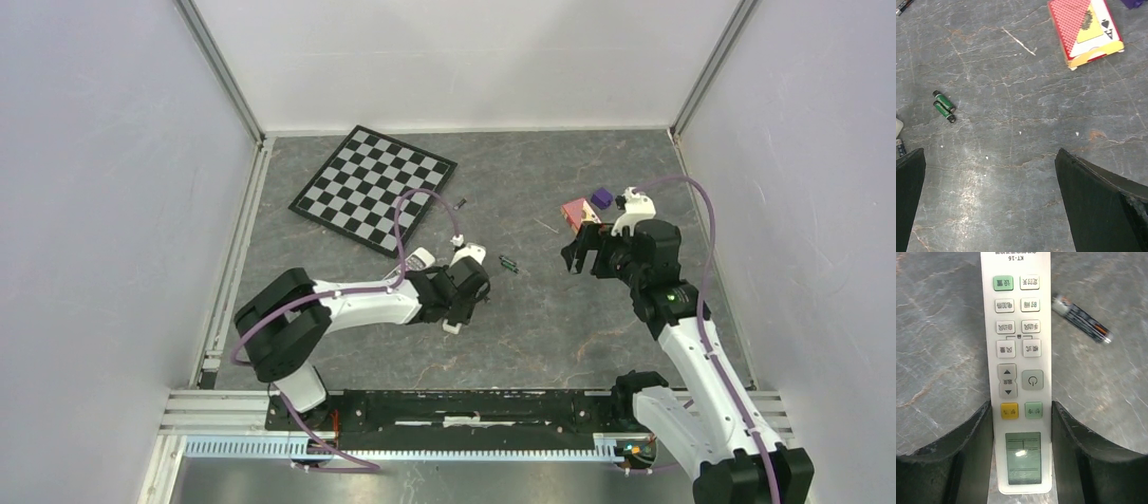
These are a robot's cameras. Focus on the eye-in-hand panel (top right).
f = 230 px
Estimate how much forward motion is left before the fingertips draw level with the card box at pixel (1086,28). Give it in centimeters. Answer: The gripper's remaining advance to be level with the card box at pixel (1086,28) is 19.0 cm.
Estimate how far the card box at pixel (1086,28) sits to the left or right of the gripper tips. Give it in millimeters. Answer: The lateral offset of the card box at pixel (1086,28) from the gripper fingertips is 118 mm to the right.
